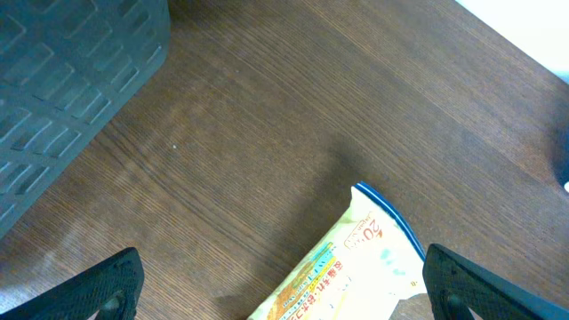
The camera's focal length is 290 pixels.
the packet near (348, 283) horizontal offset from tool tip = right 0.06 meters
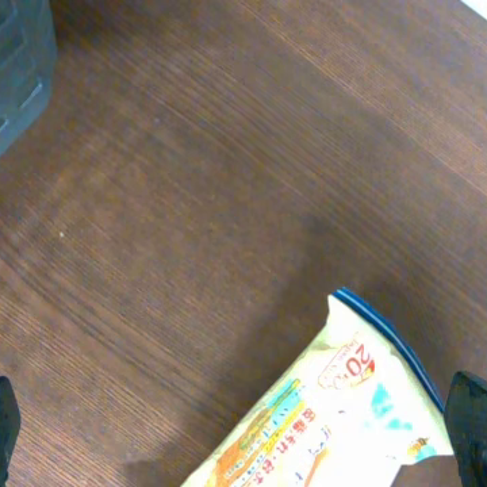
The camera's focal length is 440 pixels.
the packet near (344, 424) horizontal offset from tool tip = right 0.07 meters
